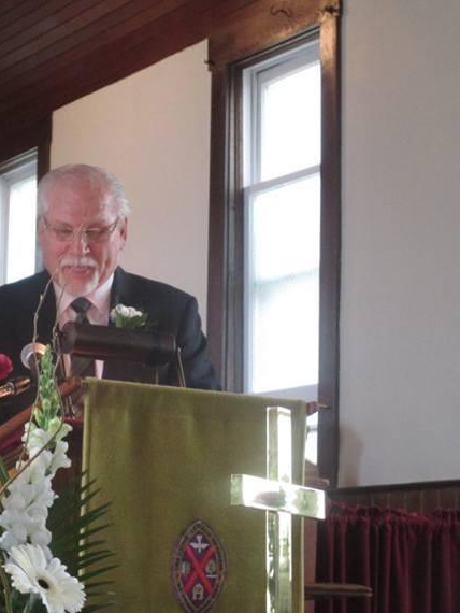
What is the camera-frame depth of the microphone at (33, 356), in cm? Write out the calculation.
Edges: (42, 343), (31, 374)
Real span across the line of sight ≈ 6.2 cm
Span in pixels = sqrt((42 - 31)^2 + (374 - 343)^2) = 33 px
Focal length ≈ 1590 px
Distance = focal length * real span / span in pixels = 1590 * 6.2 / 33 = 298.7 cm
